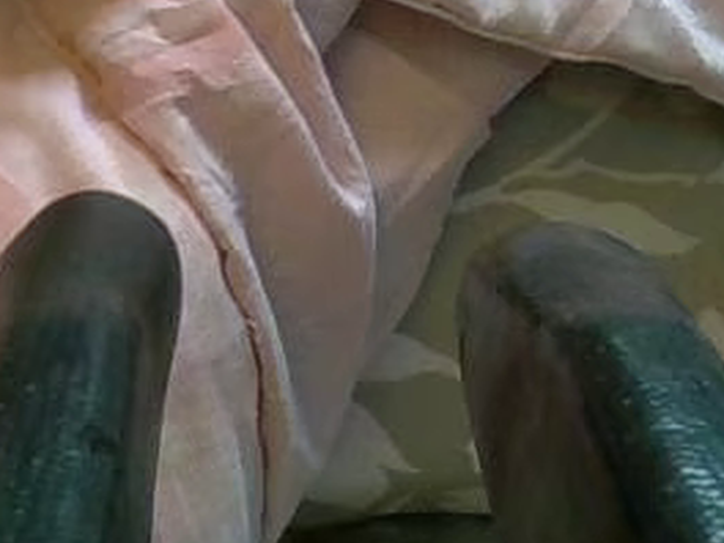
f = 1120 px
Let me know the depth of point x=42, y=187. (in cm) 18.6
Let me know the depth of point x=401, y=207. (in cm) 23.0
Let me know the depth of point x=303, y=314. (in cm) 21.3
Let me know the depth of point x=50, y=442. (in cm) 6.3
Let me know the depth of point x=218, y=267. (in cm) 19.4
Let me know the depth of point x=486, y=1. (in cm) 22.4
